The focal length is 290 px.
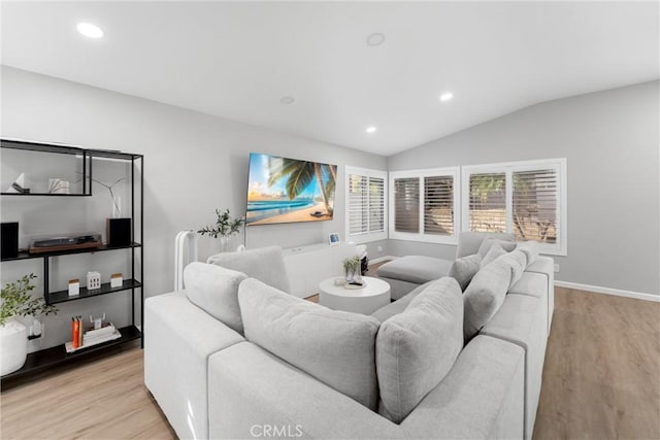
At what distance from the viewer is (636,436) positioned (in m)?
1.61

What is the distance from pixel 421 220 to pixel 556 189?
2.24 m

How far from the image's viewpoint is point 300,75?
2.87 meters

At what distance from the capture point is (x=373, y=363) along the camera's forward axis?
93 centimetres

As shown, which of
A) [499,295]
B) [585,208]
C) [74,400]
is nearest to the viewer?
[499,295]

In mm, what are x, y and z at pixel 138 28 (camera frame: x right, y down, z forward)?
(-1321, -1325, 2012)

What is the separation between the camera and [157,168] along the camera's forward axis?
117 inches

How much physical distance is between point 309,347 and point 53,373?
2.45m

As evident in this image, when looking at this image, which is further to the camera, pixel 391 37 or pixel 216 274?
pixel 391 37

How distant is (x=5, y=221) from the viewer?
2.20 meters

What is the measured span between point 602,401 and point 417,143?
15.4ft

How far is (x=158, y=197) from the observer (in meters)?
2.98

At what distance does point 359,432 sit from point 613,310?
14.1 ft

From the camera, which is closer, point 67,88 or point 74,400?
point 74,400

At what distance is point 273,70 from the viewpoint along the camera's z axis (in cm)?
272

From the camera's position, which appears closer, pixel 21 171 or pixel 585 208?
pixel 21 171

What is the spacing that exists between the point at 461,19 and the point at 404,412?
2.87 metres

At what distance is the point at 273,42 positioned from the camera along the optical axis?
2357mm

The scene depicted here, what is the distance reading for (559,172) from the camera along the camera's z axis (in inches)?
173

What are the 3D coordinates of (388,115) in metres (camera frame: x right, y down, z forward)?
(0.84, -1.50, 4.18)

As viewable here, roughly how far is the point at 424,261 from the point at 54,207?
3.90 m

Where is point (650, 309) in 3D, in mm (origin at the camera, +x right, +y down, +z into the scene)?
(3841, 1076, 3494)

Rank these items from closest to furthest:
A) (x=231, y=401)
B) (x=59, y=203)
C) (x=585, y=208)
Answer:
(x=231, y=401) < (x=59, y=203) < (x=585, y=208)
